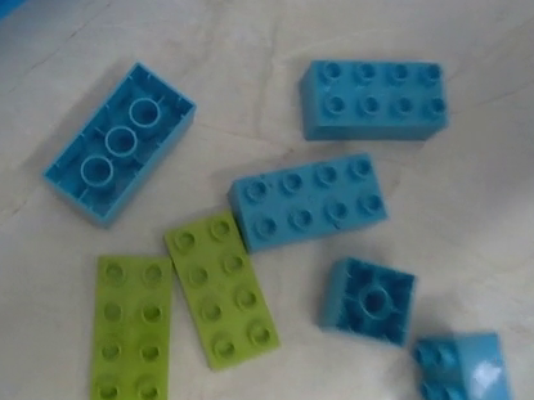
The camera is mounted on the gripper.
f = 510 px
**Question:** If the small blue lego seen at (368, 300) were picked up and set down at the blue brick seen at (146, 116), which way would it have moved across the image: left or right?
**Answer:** left

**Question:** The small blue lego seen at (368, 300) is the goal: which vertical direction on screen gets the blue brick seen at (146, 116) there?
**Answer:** down

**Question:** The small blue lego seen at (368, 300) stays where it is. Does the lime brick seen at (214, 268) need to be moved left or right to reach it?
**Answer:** right

